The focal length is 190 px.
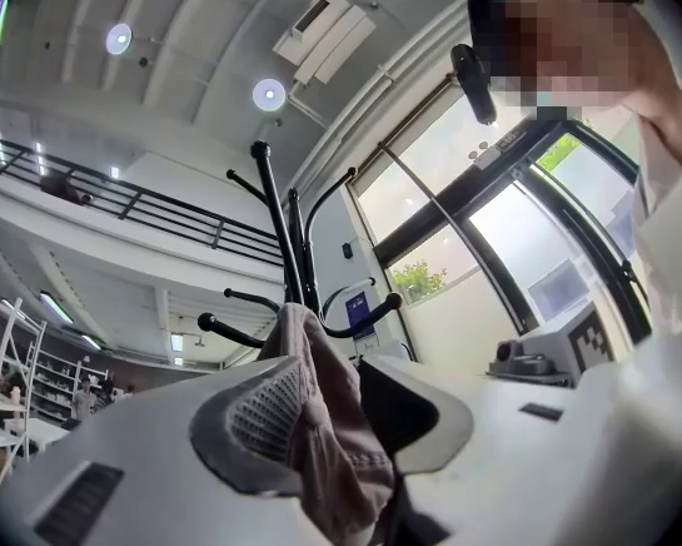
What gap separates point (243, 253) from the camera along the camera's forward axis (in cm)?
239.0

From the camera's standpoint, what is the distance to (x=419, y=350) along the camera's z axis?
169.1 cm

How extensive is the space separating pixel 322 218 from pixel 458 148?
6.982 feet

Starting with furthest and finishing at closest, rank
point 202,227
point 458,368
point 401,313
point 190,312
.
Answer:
point 190,312 > point 202,227 > point 401,313 > point 458,368

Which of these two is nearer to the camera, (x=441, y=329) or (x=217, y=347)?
(x=441, y=329)

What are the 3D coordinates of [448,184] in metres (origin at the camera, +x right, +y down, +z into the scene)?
(1.145, -0.913, 1.730)

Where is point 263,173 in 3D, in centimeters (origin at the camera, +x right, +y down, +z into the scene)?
(-7.8, -10.1, 16.6)

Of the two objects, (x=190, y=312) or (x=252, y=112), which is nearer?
(x=190, y=312)

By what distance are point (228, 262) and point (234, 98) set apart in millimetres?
3395

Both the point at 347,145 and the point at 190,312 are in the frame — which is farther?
the point at 347,145

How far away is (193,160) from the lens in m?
2.495

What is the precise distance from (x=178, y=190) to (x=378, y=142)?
328.1 cm

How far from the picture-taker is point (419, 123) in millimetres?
2302

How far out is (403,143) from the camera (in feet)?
8.134

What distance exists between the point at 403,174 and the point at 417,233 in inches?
41.72

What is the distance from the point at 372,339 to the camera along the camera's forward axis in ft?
5.623

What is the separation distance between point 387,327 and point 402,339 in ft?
0.671

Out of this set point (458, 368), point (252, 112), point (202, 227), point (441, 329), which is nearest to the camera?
point (458, 368)

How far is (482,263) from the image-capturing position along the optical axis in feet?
4.409

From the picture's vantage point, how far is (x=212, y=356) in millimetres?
4341

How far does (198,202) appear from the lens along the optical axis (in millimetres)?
2280

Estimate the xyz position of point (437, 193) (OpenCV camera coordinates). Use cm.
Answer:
(109.4, -88.0, 190.2)

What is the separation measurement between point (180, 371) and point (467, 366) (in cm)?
662.0
